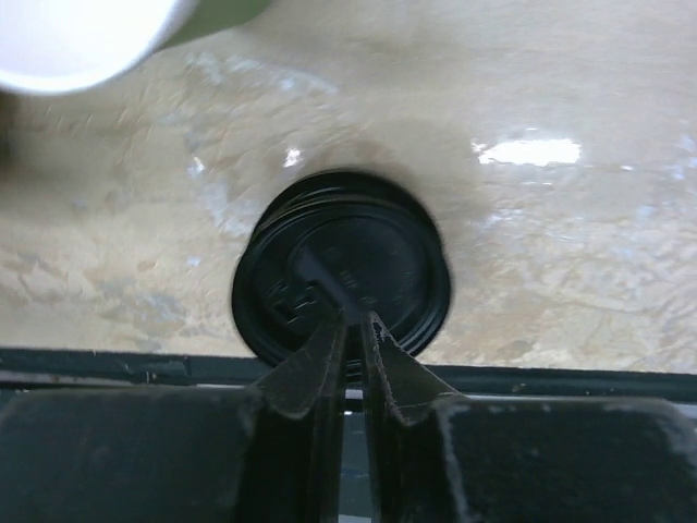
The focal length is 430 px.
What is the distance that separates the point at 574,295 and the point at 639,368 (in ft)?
0.215

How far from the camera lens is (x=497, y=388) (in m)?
0.266

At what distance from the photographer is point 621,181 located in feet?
0.628

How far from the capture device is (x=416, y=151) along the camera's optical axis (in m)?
0.198

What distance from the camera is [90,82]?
3.58 inches

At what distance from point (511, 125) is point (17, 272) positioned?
0.993 ft

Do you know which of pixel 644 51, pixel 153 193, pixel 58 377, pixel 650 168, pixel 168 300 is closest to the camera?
pixel 644 51

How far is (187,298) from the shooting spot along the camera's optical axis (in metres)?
0.261

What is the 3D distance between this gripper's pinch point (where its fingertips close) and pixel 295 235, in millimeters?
48

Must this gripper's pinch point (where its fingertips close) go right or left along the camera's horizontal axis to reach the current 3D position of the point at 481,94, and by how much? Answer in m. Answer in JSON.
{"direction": "right", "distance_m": 0.055}

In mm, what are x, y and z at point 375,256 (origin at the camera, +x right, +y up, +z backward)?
(8, 5, -182)

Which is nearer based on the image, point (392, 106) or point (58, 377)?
point (392, 106)

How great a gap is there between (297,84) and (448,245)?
0.105m

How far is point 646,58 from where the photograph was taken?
167 millimetres

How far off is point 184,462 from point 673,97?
215mm

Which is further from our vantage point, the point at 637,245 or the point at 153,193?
the point at 153,193

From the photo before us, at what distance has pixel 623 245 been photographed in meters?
0.206

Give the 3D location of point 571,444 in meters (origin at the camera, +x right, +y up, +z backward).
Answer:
(0.016, -0.013, -0.031)

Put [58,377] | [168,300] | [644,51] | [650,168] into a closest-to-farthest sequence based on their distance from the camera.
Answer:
1. [644,51]
2. [650,168]
3. [168,300]
4. [58,377]

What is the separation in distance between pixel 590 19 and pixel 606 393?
8.00 inches

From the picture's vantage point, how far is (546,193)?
199 millimetres

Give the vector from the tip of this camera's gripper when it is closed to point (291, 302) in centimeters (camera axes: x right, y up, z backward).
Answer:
(-2.8, 0.2, -4.6)

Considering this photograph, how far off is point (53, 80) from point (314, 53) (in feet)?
0.376

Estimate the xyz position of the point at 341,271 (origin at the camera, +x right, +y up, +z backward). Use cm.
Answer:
(-0.7, -0.2, -18.6)

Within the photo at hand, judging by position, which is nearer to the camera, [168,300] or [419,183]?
[419,183]

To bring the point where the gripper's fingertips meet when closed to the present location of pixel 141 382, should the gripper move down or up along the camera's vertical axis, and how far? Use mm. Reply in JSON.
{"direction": "down", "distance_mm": 66}

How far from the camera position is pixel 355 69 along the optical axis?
0.603 feet
